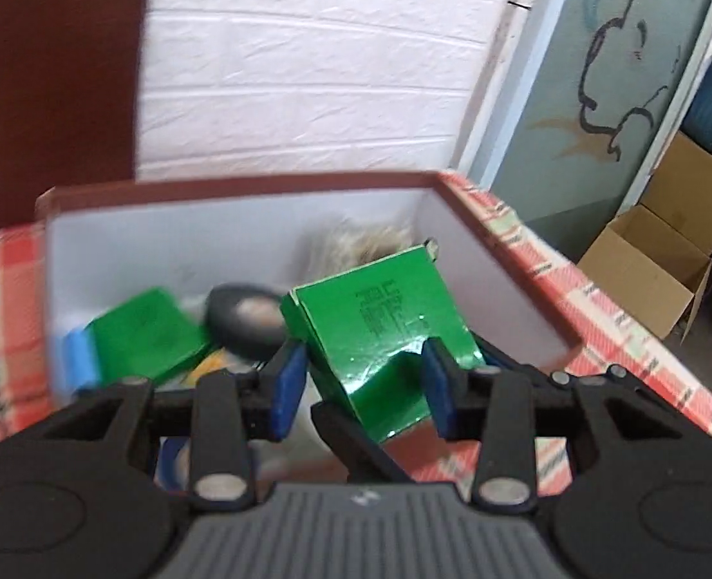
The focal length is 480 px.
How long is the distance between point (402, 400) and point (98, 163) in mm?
350

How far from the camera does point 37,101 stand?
297 mm

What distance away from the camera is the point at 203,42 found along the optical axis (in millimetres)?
377

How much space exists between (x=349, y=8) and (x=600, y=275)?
945 millimetres

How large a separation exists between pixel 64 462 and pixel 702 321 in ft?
5.975

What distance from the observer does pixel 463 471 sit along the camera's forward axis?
30.1cm

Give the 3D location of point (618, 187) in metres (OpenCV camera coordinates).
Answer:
(0.786, -0.287, 1.260)

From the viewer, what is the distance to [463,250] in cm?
34.8

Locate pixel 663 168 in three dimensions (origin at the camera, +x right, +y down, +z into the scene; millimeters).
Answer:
(969, -355, 1251)

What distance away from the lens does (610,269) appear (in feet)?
3.569

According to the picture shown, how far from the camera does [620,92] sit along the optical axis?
887mm

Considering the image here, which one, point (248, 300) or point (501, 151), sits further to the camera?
point (501, 151)

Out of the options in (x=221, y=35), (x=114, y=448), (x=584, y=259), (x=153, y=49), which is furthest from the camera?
(x=584, y=259)

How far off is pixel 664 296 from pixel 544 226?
1.186 ft

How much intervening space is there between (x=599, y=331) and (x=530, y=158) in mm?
482

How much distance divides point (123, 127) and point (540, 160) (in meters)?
0.746

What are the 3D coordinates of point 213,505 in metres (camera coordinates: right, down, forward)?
(-0.020, 0.031, 0.060)

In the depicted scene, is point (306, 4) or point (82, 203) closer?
point (82, 203)

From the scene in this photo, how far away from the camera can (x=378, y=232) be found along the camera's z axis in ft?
1.168

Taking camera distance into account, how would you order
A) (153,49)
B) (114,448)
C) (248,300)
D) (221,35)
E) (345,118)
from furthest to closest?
(345,118) → (221,35) → (153,49) → (248,300) → (114,448)

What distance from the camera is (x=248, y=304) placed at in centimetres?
31.8

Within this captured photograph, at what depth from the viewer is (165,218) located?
0.912 ft

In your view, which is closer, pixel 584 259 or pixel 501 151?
pixel 501 151
